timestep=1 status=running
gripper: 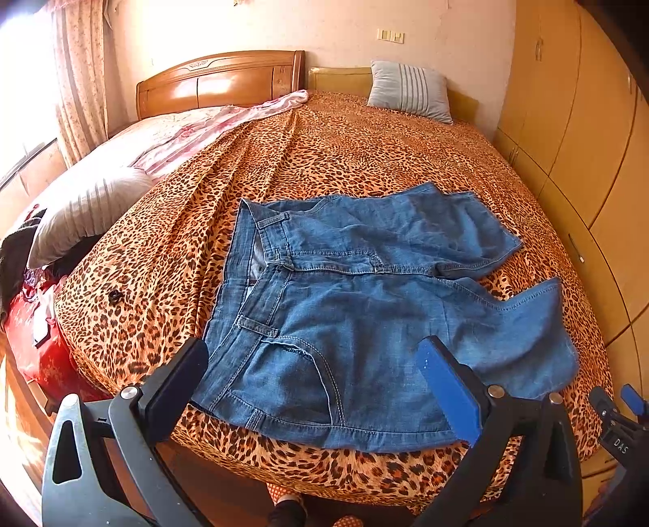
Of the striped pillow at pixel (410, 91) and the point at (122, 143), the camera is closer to the striped pillow at pixel (410, 91).
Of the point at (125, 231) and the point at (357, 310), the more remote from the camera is the point at (125, 231).
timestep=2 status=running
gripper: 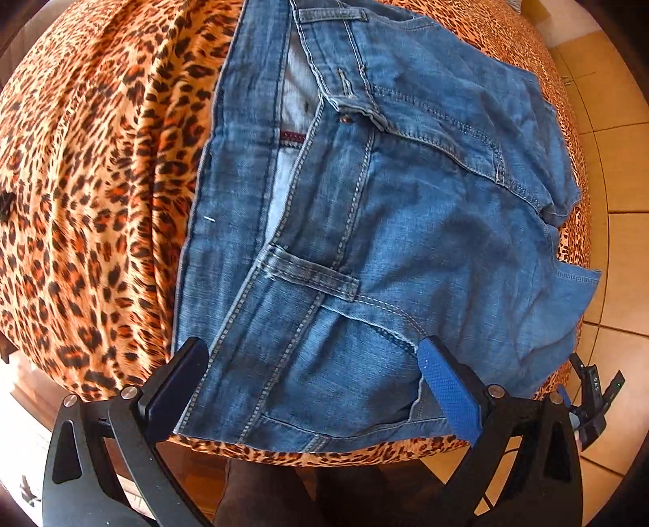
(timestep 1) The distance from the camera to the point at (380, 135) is 80.0 centimetres.
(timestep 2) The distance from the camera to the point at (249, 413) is 12.2 centimetres.
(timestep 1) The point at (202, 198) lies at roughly 50.0 centimetres from the camera.
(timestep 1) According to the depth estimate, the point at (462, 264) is 36.8 centimetres from the camera.
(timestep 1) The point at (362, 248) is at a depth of 37.3 centimetres.
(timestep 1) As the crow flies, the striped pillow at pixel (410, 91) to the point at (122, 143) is 202.0 centimetres.
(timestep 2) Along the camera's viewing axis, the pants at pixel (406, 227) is 14.1 centimetres out.
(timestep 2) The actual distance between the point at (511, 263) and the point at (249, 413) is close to 25.2 centimetres.
